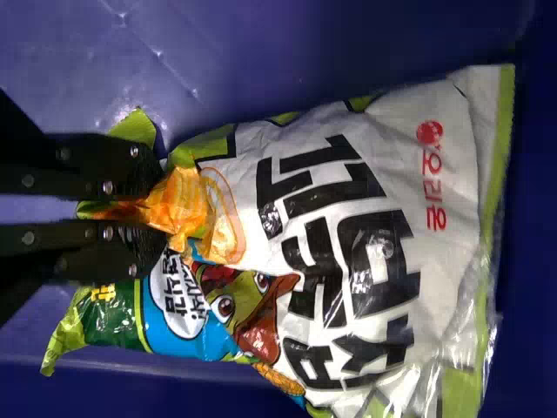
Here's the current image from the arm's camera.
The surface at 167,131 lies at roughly 19.1 cm from the camera.
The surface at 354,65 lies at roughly 17.5 cm from the camera.
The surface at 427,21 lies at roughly 16.6 cm from the camera.
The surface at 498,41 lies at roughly 16.6 cm from the camera.
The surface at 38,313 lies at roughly 22.5 cm from the camera.
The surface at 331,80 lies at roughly 17.8 cm from the camera.
